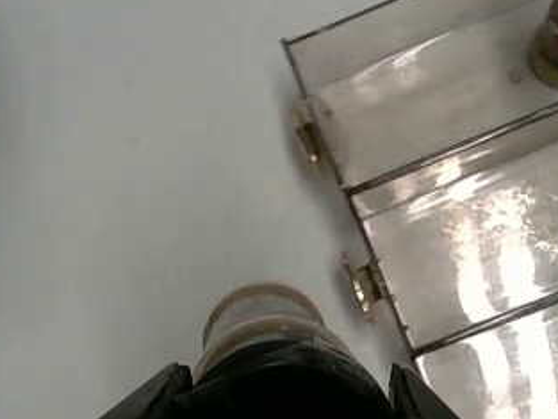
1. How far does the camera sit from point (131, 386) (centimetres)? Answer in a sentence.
That's 38.4 cm.
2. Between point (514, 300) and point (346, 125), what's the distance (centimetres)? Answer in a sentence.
I'd say 13.1 cm.
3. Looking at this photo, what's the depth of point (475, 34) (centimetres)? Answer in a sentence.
The depth is 39.2 cm.
